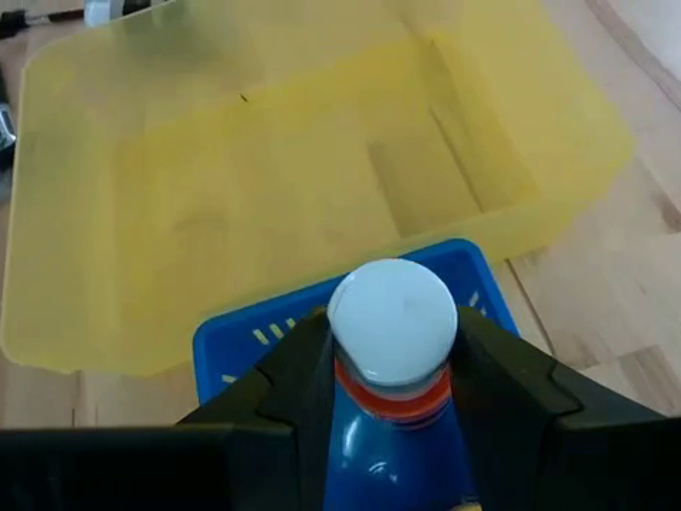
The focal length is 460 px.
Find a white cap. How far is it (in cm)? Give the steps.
Position in the image: (390, 311)
Edges: (359, 267), (431, 372)
Apparent size = √((431 − 359)² + (372 − 267)²) = 127 px
Physical size ≈ 2.6 cm
Distance from the camera = focal length × physical size ÷ apparent size = 460 × 2.6 ÷ 127 = 9.4 cm
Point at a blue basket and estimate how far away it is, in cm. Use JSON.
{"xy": [236, 335], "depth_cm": 18.1}
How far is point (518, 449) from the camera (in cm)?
7.4
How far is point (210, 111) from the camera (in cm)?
30.1
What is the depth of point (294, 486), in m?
0.062
